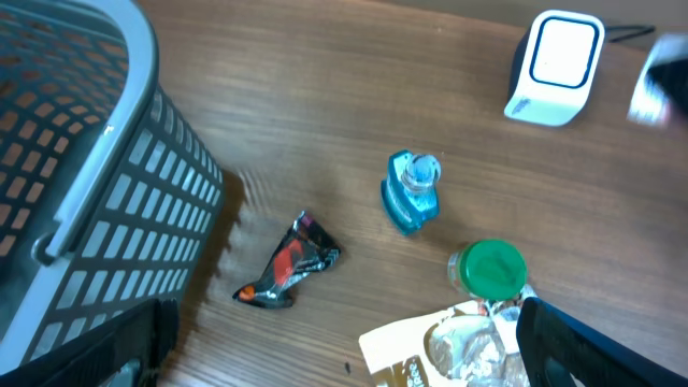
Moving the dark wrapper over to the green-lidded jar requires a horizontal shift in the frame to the right.
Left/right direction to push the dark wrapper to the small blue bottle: right.
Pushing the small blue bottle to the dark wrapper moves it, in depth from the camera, farther
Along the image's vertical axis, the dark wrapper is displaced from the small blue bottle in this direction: down.
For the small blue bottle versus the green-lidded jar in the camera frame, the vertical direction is up.
